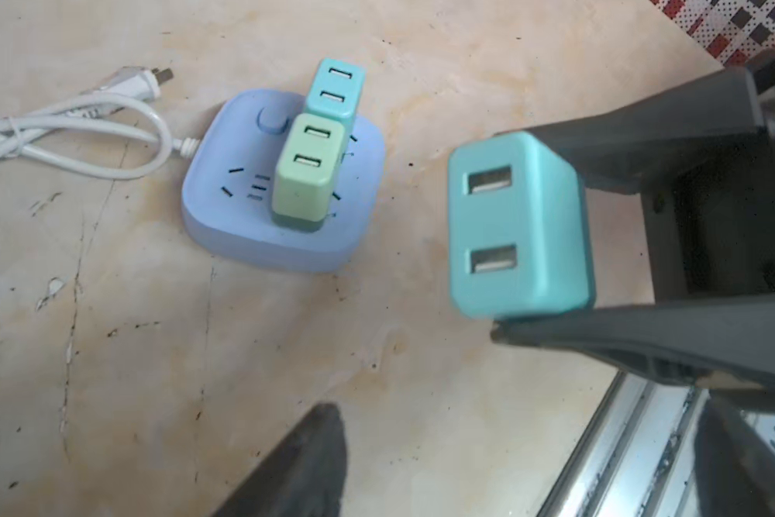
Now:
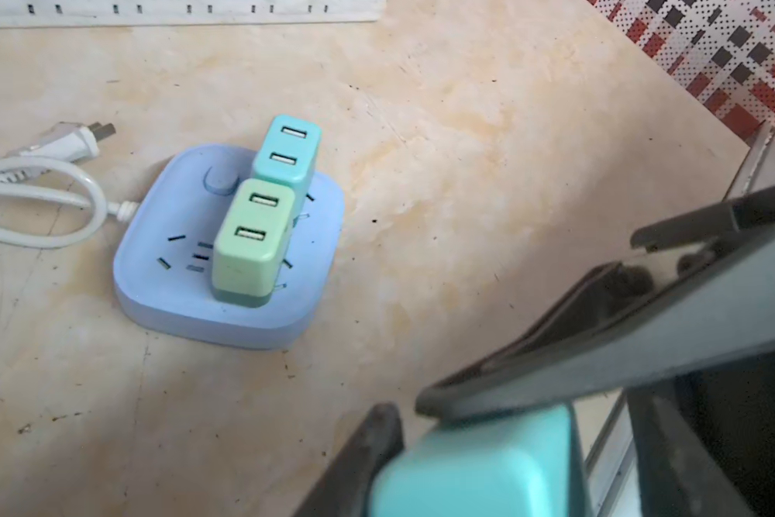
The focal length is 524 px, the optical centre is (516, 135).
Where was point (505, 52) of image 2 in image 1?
[529, 11]
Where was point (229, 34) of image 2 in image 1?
out of view
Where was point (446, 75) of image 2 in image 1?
[472, 32]
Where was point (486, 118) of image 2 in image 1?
[512, 73]
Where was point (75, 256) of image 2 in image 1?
[144, 187]
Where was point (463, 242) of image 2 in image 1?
hidden
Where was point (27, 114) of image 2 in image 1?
[92, 60]
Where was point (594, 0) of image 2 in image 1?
out of view
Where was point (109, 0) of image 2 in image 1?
out of view
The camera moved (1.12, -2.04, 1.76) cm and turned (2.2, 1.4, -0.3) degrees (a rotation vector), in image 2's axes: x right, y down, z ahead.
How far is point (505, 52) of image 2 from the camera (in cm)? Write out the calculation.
Match in image 1: (529, 11)
Lens distortion: small, but non-square pixels can throw off triangulation
Depth by eye ≈ 53.2 cm
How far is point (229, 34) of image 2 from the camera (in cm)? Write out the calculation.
Match in image 1: out of view, so can't triangulate
Depth by eye ≈ 39.6 cm
